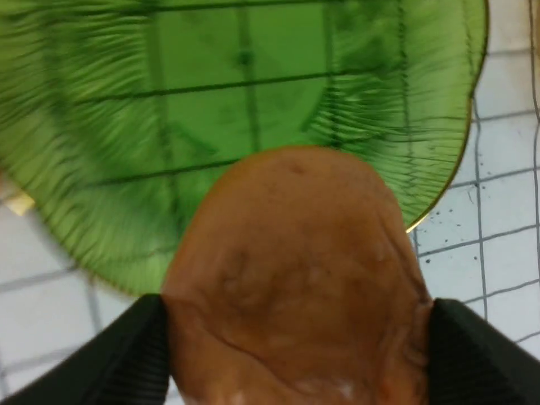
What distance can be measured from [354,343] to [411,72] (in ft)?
0.761

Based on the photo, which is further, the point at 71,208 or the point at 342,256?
the point at 71,208

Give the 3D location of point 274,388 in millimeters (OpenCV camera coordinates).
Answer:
(1, 35, 94)

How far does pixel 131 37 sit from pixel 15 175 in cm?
8.6

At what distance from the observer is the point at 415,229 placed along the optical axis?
317 mm

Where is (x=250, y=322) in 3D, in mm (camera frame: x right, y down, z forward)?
(-4, 23, 99)

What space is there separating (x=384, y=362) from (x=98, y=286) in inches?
7.82

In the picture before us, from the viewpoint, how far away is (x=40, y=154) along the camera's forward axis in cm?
23.2

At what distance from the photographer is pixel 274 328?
0.321ft

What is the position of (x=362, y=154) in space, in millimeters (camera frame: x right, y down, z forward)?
(54, -28, 293)

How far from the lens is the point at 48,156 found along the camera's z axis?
0.234 metres

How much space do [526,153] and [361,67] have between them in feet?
0.440

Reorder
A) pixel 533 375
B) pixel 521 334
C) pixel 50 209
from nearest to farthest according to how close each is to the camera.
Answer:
pixel 533 375
pixel 50 209
pixel 521 334

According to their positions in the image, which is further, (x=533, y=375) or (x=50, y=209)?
(x=50, y=209)

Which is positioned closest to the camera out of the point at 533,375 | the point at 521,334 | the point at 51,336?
the point at 533,375

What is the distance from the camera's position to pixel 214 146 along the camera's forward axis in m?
0.269

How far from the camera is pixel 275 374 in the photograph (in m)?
0.095

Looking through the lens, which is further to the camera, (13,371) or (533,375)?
(13,371)

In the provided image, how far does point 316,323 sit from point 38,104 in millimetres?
194

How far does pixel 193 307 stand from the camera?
0.335 feet

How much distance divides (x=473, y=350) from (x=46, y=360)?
23.3 cm

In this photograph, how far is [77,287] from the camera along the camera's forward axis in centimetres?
26.1

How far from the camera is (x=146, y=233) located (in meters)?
0.249
